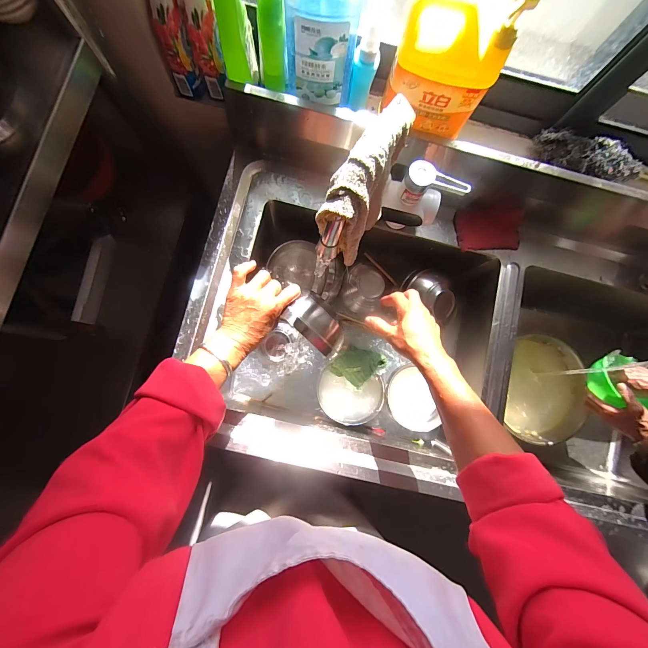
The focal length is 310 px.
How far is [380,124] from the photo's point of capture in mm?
341

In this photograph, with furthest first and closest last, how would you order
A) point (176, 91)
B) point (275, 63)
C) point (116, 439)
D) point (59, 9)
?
point (176, 91)
point (275, 63)
point (59, 9)
point (116, 439)

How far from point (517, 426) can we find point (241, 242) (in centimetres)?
80.6

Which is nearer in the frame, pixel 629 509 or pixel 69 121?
pixel 69 121

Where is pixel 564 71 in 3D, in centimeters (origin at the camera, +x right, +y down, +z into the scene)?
(39.5, -41.6, 50.8)

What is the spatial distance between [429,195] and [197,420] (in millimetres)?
505

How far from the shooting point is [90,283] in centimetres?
65.7

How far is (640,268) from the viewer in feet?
2.107

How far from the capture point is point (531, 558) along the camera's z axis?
0.261 m

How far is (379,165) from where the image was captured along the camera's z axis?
327mm

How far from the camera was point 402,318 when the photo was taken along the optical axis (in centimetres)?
48.0

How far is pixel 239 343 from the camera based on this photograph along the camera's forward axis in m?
0.455

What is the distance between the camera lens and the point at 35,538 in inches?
8.38

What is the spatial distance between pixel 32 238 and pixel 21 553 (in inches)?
15.39

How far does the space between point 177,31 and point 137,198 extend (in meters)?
0.458

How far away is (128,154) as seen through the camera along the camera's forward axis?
0.741m

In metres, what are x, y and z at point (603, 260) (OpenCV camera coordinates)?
(0.646, -0.147, 0.715)

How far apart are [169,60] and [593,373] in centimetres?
100.1

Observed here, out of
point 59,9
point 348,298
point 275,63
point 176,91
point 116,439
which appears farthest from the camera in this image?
point 348,298

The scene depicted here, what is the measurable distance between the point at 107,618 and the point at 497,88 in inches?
32.46

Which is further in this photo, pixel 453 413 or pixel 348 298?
pixel 348 298

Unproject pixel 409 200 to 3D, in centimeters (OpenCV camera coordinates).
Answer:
(14.7, -21.1, 52.9)

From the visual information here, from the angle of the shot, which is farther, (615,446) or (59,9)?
(615,446)
